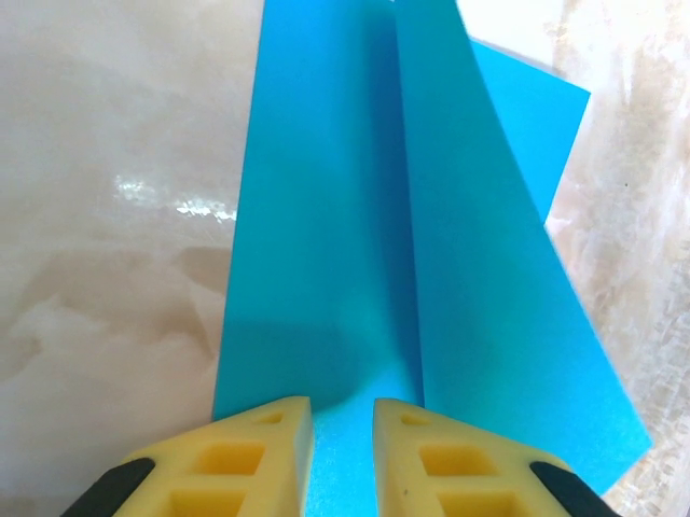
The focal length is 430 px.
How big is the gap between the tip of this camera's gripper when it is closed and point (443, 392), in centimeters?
3.2

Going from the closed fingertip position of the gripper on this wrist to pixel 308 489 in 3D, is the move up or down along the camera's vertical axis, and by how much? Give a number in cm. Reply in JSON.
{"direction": "down", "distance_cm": 1.8}

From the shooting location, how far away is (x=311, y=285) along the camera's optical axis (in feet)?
0.279

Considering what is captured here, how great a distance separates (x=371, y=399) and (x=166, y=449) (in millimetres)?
49

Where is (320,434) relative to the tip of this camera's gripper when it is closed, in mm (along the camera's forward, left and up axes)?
(2, 5, -5)

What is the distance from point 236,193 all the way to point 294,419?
4.2cm

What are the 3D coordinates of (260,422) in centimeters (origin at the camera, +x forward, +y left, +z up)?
(7.7, 1.4, -2.9)

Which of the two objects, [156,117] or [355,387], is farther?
[355,387]

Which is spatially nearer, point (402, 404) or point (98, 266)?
point (98, 266)

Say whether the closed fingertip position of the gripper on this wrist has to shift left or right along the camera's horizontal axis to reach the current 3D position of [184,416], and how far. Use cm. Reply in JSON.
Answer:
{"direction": "left", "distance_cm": 2.8}

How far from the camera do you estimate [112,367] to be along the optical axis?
67mm

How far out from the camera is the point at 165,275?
0.223 feet

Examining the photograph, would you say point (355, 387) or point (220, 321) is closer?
point (220, 321)

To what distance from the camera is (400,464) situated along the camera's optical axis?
63 mm

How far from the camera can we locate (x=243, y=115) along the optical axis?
0.228ft

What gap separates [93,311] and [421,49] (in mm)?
77

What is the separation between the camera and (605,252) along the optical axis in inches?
6.67

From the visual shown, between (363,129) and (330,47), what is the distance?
16 millimetres

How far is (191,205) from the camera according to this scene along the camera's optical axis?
2.67 inches

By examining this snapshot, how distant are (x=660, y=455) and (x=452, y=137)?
358mm

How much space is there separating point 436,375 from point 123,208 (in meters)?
0.084

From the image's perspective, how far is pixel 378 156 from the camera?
87 mm

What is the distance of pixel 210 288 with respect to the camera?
7.3 centimetres

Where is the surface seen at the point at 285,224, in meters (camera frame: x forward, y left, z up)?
(0.079, 0.010, 0.007)

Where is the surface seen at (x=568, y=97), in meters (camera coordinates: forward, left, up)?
(0.126, -0.069, 0.049)
